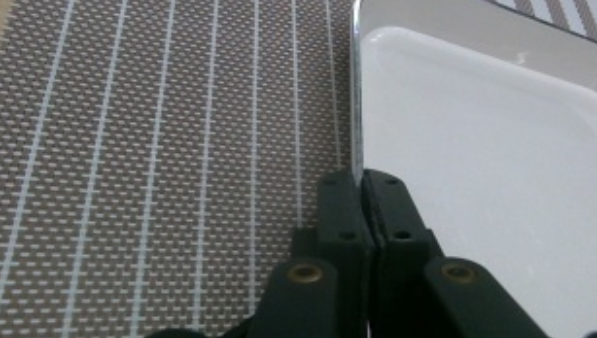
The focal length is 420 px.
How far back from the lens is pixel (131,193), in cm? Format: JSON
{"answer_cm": 10.3}
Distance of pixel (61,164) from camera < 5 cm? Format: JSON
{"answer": false}
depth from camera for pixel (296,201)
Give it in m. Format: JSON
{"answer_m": 0.117}
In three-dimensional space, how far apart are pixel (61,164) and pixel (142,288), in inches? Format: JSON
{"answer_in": 1.4}
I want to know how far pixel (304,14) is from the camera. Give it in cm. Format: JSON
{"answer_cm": 14.6}
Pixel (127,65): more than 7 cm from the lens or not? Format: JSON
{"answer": true}
